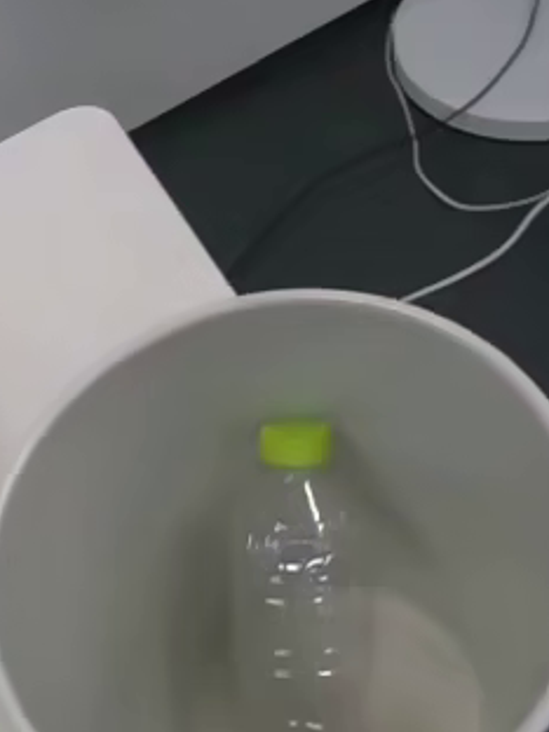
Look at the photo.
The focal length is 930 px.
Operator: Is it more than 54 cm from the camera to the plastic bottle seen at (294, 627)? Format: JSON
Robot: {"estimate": false}
